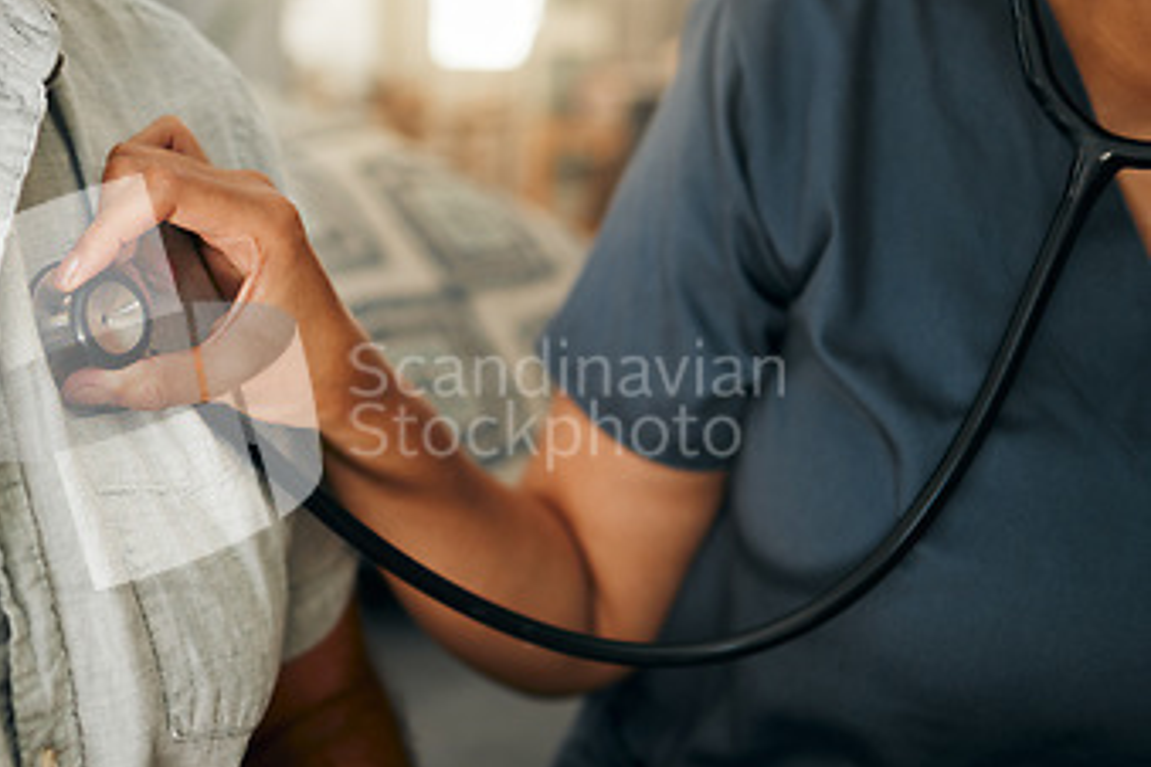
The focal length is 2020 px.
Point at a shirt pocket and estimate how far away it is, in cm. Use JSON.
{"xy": [195, 568], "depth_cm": 86.7}
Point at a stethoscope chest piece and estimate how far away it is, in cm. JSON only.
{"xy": [93, 320], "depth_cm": 79.3}
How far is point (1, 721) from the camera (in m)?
0.80
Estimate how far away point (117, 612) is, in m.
0.82
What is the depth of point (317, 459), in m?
0.92
